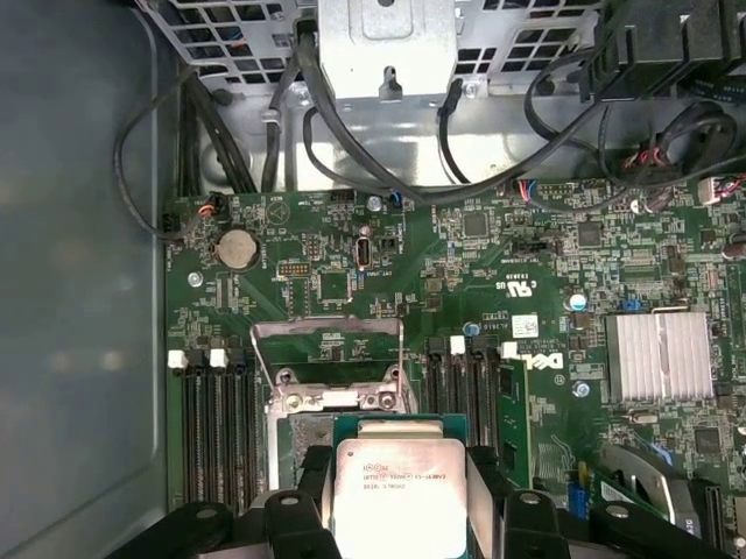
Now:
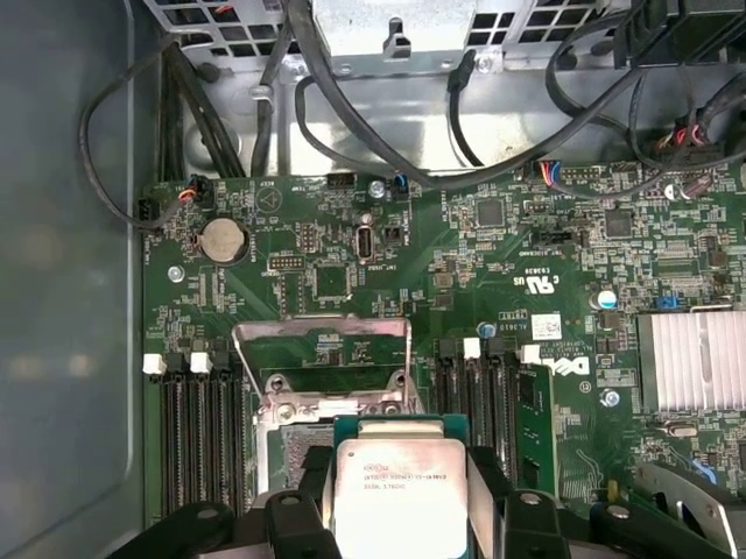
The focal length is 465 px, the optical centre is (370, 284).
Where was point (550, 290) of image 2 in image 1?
[528, 293]
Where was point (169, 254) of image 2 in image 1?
[189, 261]
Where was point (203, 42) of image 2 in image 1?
[219, 72]
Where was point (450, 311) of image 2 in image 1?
[439, 312]
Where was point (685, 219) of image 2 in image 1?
[649, 230]
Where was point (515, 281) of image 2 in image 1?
[497, 285]
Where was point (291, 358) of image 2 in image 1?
[298, 354]
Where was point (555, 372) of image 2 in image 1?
[532, 366]
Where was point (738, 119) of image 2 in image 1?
[697, 141]
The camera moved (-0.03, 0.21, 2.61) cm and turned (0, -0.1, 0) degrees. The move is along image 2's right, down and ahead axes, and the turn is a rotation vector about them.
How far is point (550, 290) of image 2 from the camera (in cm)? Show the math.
Match in image 1: (528, 293)
Lens distortion: small
Corrected for the turn = (528, 293) rotated by (0, 0.1, 0) degrees = (529, 293)
Shift in x = 529 - 550 = -21 px
Pixels from centre = 529 - 370 = 159 px
Depth = (focal length · move right - pixels from centre · move ahead) / shift = (465 · (-0.03) - 159 · 2.61) / (-21) = (-13.95 - 414.99) / (-21) = -428.94 / (-21) = 20.4 cm
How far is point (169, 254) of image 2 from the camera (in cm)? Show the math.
Match in image 1: (189, 261)
Lens distortion: small
Corrected for the turn = (189, 261) rotated by (0, 0.1, 0) degrees = (190, 261)
Shift in x = 190 - 169 = 21 px
Pixels from centre = 190 - 370 = -180 px
Depth = (focal length · move right - pixels from centre · move ahead) / shift = (465 · (-0.03) - (-180) · 2.61) / 21 = (-13.95 - (-469.8)) / 21 = 455.85 / 21 = 21.7 cm
